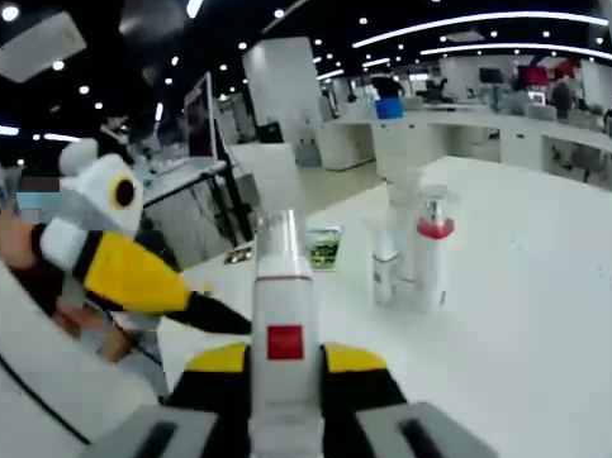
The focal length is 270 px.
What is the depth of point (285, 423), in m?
0.08
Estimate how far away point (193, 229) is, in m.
1.98
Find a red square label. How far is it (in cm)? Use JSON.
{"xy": [285, 349], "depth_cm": 9.9}
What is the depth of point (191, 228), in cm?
197.5
